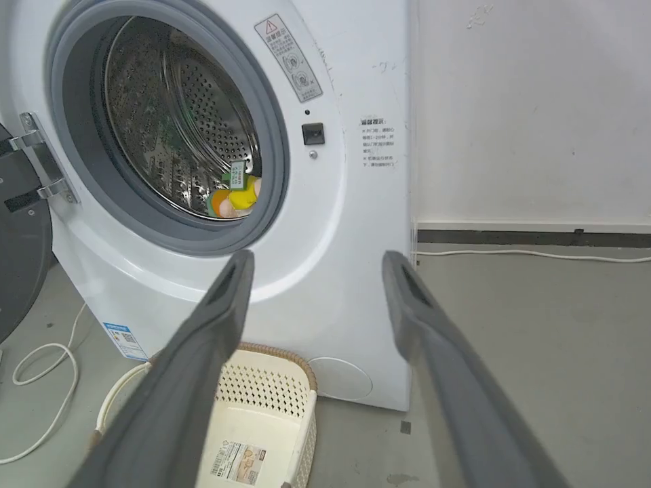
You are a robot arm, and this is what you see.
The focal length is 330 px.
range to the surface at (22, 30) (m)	0.361
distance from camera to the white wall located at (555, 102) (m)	0.715
